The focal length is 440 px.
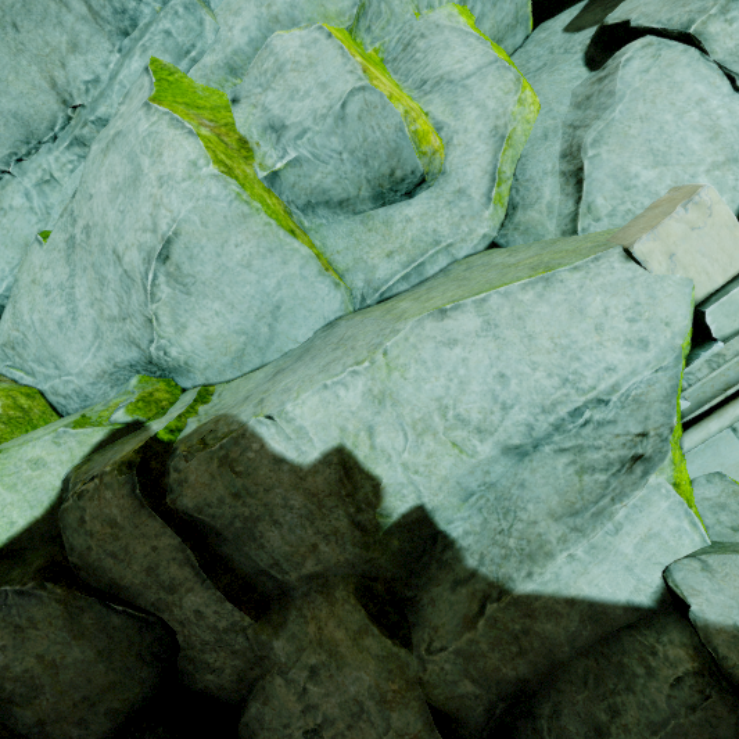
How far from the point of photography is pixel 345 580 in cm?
271

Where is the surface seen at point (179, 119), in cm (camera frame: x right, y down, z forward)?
(-133, -176, 310)

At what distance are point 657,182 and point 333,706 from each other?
12.3 feet

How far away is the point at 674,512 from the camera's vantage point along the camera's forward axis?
2.12m

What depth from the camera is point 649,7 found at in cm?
311

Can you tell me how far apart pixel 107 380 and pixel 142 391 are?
2.05ft

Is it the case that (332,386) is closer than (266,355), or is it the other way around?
(332,386)

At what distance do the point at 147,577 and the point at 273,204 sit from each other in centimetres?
264

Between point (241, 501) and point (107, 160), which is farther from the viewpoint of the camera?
point (107, 160)

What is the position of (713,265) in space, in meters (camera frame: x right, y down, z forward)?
(1.78, -0.54, 2.22)

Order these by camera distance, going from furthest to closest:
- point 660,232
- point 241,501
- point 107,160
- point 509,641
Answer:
point 107,160 > point 241,501 > point 509,641 > point 660,232

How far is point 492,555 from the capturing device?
2.52 meters

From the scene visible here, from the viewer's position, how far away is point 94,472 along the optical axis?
109 inches

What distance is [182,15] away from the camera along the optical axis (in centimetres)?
394

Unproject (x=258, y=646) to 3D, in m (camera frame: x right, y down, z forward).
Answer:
(-0.66, 1.66, 2.75)

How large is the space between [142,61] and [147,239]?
217 centimetres

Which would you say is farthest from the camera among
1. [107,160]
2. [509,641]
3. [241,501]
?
[107,160]

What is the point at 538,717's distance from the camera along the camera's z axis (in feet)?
7.47

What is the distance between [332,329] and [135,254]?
1512mm

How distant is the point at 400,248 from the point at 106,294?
2.37 meters

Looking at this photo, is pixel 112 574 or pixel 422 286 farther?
pixel 422 286

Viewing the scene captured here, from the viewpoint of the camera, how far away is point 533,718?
90.5 inches

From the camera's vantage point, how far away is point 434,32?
13.0 ft
